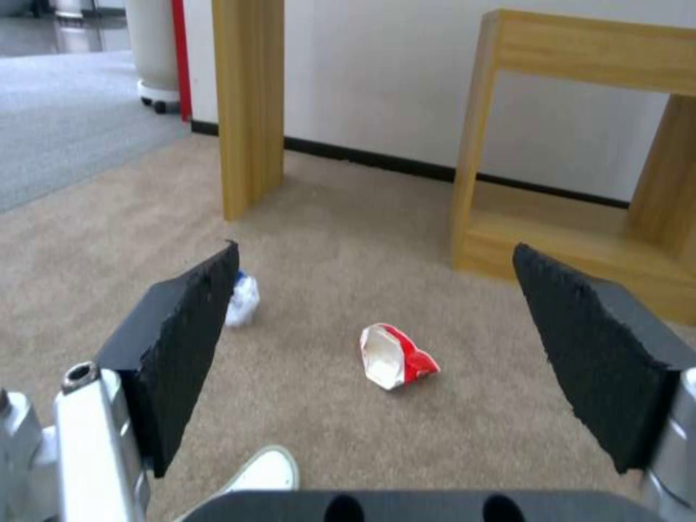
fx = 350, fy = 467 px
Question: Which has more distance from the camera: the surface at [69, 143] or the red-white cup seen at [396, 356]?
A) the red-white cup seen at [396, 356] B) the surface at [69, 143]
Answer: B) the surface at [69, 143]

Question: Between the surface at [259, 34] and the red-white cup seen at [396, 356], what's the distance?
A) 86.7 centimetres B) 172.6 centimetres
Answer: A) 86.7 centimetres

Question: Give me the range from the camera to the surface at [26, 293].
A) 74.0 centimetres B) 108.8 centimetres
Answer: A) 74.0 centimetres

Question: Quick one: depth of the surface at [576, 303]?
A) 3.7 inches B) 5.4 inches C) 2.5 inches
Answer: A) 3.7 inches

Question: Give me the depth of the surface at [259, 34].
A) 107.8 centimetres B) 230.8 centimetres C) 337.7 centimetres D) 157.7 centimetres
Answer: A) 107.8 centimetres

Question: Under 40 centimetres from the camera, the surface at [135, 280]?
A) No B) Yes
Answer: A) No

